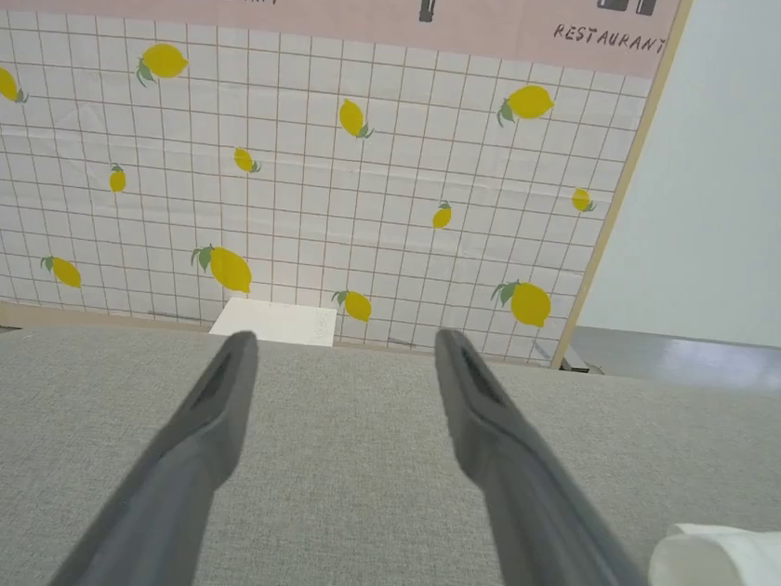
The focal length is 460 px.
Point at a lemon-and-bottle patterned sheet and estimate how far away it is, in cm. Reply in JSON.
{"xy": [182, 165], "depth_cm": 81.4}
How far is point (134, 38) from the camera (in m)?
0.721
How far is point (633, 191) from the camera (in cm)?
91.5
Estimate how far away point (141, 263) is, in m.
0.915
